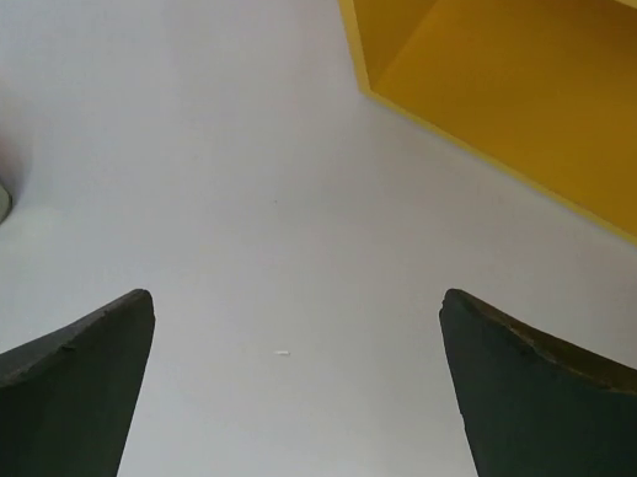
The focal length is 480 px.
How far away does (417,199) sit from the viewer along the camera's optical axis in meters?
0.35

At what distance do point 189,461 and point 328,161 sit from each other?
24.4 cm

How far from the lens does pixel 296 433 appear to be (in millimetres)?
329

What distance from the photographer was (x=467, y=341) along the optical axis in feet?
0.42

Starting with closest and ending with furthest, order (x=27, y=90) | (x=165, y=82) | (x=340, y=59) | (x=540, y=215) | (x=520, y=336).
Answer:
(x=520, y=336)
(x=540, y=215)
(x=340, y=59)
(x=165, y=82)
(x=27, y=90)

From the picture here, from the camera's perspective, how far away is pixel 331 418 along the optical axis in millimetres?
326

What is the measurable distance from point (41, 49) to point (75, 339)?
48.1cm

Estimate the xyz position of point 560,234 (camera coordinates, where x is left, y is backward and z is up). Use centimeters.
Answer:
(-16.1, -32.4, 0.3)

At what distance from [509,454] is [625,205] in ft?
0.87

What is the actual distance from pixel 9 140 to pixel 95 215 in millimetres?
135

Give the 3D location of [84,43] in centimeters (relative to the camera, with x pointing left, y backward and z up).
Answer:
(22.7, -45.7, 18.9)

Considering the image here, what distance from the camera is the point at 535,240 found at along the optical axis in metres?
0.33

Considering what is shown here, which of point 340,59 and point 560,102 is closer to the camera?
point 560,102

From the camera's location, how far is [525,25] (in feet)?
1.16

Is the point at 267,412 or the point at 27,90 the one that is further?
the point at 27,90

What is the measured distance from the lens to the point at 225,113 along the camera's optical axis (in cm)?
40.2

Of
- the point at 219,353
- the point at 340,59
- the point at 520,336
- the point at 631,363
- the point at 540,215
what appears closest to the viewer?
the point at 520,336

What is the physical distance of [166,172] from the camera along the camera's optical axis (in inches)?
15.80

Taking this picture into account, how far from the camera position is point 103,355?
109 mm

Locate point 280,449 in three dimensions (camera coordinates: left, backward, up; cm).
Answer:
(2.6, -32.8, -14.6)

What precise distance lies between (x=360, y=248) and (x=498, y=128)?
5.00 inches

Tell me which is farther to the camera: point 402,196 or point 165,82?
point 165,82

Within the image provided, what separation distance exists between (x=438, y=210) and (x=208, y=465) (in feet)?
0.80
